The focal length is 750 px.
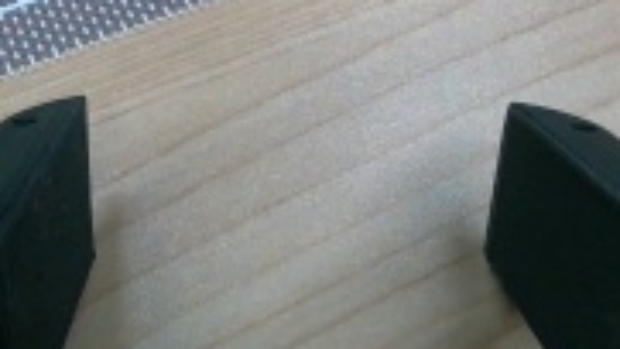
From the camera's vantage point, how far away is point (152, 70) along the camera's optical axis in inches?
4.63

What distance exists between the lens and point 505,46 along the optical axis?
0.418 feet

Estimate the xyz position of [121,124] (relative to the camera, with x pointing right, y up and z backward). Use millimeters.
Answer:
(-29, 8, -113)

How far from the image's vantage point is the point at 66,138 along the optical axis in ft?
0.269

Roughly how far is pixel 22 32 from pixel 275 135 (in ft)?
0.150

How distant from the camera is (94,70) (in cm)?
11.6

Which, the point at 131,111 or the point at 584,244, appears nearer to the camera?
the point at 584,244

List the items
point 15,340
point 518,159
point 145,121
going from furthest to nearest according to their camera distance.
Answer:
point 145,121
point 518,159
point 15,340

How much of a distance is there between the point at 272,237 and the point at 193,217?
0.012m

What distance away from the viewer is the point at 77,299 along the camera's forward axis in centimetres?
9.4

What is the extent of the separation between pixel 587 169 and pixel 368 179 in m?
0.039

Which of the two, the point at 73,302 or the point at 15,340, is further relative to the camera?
the point at 73,302

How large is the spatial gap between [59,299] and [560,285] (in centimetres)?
5.4

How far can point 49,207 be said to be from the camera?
0.076 m

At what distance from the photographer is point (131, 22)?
121 millimetres

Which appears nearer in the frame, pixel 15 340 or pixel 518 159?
pixel 15 340

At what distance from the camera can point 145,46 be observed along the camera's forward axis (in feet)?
0.392

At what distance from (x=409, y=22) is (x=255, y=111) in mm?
32

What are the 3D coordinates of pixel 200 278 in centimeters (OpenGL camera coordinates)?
(-1.6, -1.5, -10.4)

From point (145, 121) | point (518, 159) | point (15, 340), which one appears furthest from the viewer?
point (145, 121)

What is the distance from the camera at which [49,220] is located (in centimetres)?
7.6

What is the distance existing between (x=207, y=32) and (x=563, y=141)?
6.1cm

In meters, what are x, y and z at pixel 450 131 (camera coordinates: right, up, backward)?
(0.022, 0.007, -0.119)
